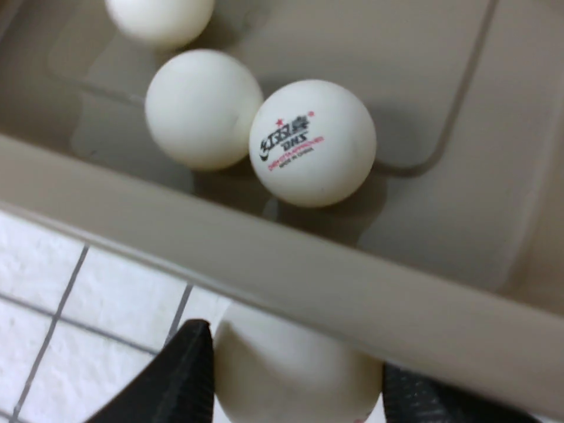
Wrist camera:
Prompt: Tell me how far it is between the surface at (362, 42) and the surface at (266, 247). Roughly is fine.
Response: About 14 cm, straight-line.

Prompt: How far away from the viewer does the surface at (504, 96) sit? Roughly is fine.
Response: Its depth is about 20 cm.

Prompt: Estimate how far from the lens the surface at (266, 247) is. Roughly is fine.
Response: About 10 cm.

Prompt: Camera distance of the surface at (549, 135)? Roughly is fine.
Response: It's roughly 19 cm from the lens.

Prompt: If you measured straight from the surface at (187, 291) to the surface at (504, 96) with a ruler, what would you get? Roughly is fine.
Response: Roughly 14 cm in a straight line.

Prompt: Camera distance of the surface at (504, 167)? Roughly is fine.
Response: Close to 19 cm.

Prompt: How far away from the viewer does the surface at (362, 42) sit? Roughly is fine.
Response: 21 cm from the camera.

